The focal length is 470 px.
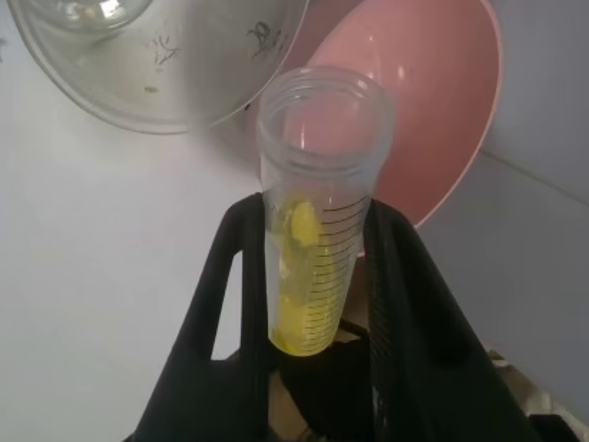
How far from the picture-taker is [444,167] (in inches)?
11.80

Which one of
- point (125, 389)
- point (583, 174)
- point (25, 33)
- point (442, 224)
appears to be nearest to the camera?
point (25, 33)

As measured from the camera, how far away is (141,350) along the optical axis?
0.322m

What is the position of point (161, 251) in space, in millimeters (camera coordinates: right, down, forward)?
(-84, 19, 288)

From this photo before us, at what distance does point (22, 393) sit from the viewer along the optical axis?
0.283 metres

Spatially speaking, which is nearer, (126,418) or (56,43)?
(56,43)

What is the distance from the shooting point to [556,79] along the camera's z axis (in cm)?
32.2

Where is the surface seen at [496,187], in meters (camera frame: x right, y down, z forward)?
(0.194, -0.032, 0.457)

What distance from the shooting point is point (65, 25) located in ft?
0.647

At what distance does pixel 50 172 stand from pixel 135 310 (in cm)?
11.3

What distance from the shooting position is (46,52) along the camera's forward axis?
0.199m

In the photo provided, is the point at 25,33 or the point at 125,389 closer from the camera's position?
the point at 25,33

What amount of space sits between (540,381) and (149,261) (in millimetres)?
492

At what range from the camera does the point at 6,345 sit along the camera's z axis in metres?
0.259

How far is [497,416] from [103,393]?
0.318 meters

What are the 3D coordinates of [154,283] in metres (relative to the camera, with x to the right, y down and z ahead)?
(-0.091, 0.041, 0.298)

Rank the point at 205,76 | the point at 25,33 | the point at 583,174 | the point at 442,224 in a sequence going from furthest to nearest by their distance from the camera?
the point at 442,224
the point at 583,174
the point at 205,76
the point at 25,33

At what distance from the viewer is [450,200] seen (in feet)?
1.735

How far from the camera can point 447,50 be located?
26.9 centimetres

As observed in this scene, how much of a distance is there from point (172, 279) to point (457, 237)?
1.210 ft

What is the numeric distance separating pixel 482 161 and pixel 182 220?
0.305 meters

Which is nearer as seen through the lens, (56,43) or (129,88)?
(56,43)

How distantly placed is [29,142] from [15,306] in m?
0.098
